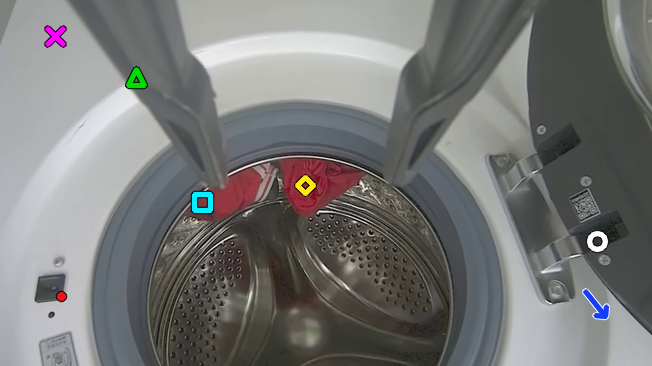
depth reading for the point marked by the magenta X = 44 centimeters
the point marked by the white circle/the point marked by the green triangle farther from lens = The point marked by the white circle
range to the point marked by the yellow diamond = 54 centimeters
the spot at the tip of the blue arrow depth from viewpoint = 31 centimeters
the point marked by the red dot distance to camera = 32 centimeters
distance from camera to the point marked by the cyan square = 53 centimeters
